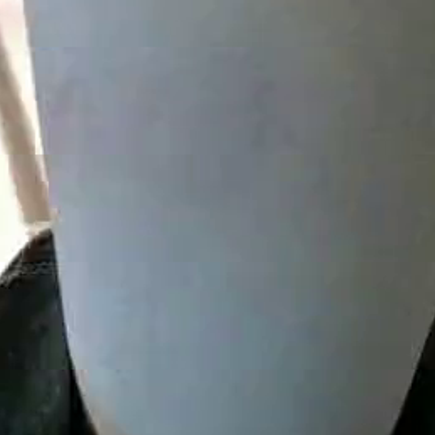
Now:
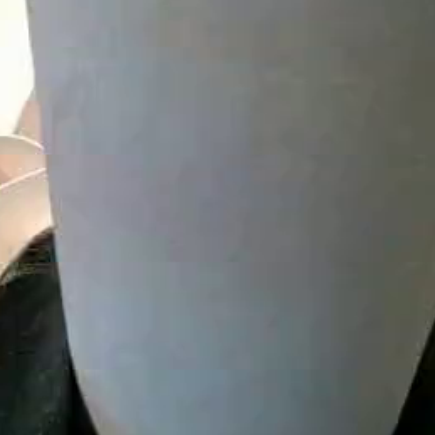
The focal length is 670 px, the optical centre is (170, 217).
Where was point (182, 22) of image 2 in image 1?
out of view
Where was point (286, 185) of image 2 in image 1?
out of view
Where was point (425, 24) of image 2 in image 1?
out of view
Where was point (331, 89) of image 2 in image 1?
out of view
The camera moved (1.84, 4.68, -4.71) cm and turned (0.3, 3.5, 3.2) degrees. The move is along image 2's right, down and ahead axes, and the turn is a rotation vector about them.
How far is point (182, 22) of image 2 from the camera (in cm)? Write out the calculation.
Same point in image 1: out of view, so can't triangulate
Depth ≈ 4.5 cm
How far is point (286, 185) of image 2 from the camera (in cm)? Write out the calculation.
Same point in image 1: out of view, so can't triangulate
Depth ≈ 5.0 cm
